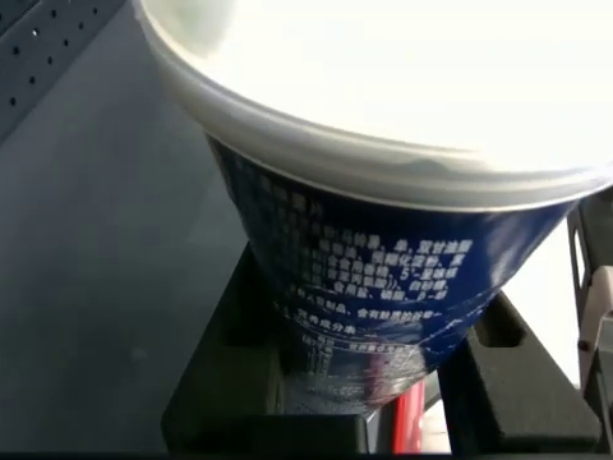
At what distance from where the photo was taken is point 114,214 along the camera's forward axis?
25.8 cm

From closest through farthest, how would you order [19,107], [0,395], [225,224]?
[0,395] < [225,224] < [19,107]

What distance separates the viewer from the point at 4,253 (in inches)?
9.50

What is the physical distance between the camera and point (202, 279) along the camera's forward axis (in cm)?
23.9

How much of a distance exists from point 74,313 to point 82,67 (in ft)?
0.696

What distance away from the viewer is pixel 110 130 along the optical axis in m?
0.298

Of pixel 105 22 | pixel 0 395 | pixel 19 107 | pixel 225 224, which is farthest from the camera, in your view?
pixel 105 22

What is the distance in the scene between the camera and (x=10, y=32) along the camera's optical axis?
0.294 m

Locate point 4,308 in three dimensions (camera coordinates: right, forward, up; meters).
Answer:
(-0.160, 0.225, -0.042)

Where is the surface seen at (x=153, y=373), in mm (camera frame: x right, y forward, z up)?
(-76, 210, -72)

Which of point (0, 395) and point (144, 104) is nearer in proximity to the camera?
point (0, 395)

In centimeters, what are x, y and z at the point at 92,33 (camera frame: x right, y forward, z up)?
(-18.4, 36.9, 16.9)

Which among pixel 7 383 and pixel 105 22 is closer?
pixel 7 383

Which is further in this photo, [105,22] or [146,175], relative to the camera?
[105,22]

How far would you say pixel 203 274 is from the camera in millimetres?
240

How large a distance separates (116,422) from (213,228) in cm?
11.4

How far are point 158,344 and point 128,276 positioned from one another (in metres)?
0.045

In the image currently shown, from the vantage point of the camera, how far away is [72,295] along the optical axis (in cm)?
23.0

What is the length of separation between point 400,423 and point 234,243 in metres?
0.135

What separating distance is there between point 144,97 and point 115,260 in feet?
0.459

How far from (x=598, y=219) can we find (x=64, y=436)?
501mm

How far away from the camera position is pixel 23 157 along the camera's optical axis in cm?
27.9

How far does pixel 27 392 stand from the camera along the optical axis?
20.3cm
